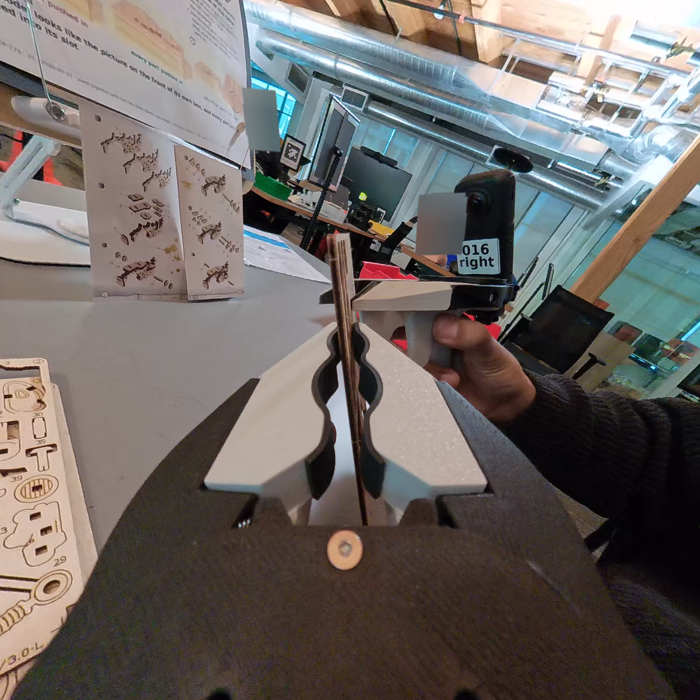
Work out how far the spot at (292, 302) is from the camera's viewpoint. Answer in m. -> 0.508 meters
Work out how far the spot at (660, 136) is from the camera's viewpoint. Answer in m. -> 2.782 meters
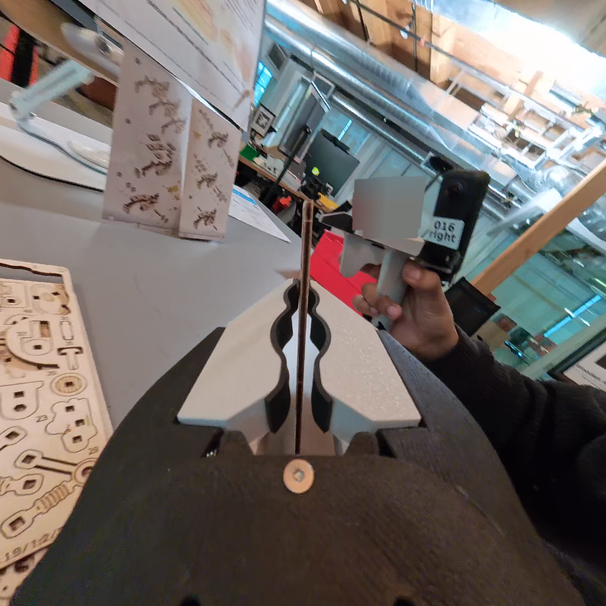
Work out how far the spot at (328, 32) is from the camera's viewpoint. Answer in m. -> 4.234 meters
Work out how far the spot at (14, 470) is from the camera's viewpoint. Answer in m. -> 0.100 meters
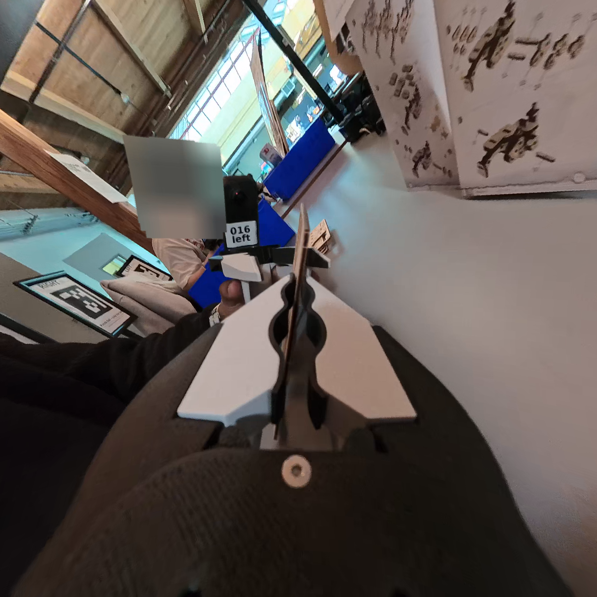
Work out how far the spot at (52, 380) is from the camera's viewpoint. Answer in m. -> 0.303 meters
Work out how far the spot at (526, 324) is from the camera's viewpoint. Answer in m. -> 0.118 meters
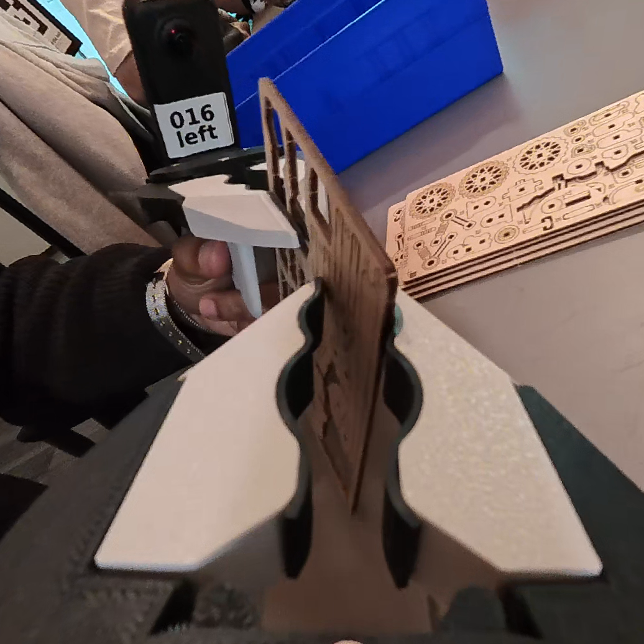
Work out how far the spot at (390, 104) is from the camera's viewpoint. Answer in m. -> 0.422 meters
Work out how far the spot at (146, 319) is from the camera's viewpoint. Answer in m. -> 0.366 meters
